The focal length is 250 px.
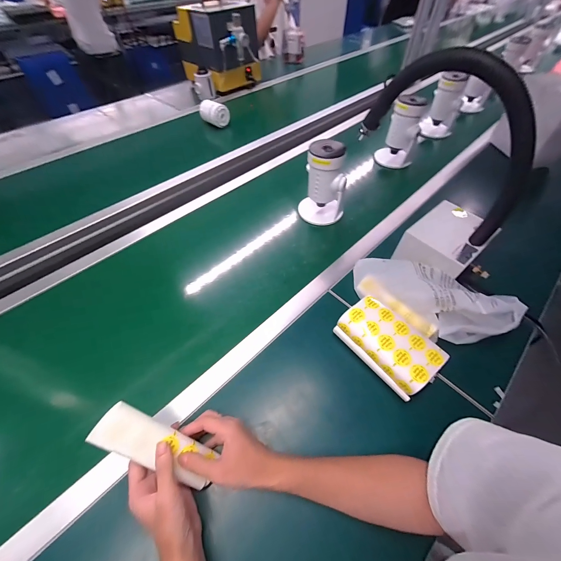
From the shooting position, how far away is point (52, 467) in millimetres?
1051

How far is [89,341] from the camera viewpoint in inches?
43.69

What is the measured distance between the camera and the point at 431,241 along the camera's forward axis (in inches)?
20.16

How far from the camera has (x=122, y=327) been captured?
1.214 metres

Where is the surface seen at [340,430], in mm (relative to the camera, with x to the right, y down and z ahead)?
(101, 255, 430)

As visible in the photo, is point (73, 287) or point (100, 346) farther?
point (100, 346)

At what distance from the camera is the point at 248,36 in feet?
3.379

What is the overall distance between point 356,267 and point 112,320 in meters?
1.156

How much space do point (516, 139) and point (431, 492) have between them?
48.0 centimetres

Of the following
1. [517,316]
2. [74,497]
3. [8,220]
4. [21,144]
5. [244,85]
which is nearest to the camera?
[74,497]

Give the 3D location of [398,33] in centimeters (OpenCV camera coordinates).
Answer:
(80.5, -168.0, 172.0)

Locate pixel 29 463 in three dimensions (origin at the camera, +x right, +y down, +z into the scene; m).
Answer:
(-1.007, 0.734, 1.014)

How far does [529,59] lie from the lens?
1.000 m

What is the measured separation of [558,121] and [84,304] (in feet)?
5.657

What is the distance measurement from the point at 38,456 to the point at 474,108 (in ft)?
7.368

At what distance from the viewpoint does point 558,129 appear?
2.315ft

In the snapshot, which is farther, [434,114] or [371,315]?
[434,114]

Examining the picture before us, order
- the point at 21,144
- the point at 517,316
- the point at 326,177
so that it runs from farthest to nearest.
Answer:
the point at 21,144 → the point at 326,177 → the point at 517,316

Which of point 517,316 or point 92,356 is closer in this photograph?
point 517,316

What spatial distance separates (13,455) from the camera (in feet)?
3.256

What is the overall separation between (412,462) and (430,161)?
3.618 feet

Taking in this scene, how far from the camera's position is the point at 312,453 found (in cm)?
40.7

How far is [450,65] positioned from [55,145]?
1317mm
